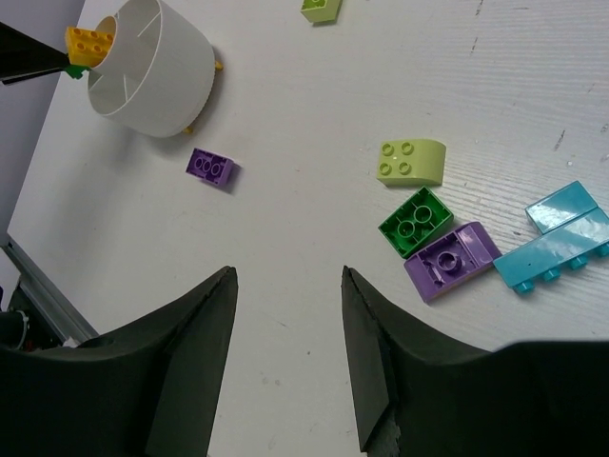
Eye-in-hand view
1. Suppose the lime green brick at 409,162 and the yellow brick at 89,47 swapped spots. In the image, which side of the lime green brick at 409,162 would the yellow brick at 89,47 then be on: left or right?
right
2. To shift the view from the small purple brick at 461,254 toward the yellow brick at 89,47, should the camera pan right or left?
left
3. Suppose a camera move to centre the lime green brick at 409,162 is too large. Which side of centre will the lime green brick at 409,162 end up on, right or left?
left
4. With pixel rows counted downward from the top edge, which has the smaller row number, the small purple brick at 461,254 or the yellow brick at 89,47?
the yellow brick
